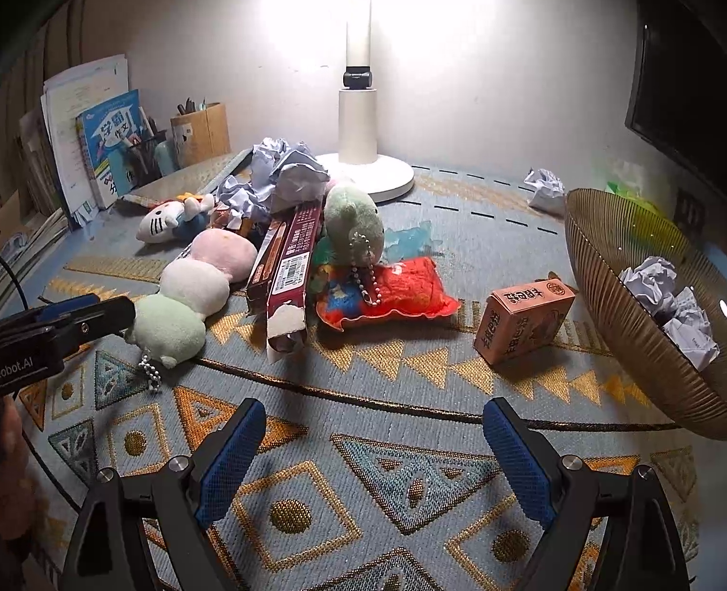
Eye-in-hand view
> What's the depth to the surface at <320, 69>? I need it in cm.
33.1
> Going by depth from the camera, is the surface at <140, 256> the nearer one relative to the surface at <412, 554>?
no
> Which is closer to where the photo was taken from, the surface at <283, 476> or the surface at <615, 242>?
surface at <283, 476>
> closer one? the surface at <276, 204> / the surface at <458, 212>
surface at <276, 204>
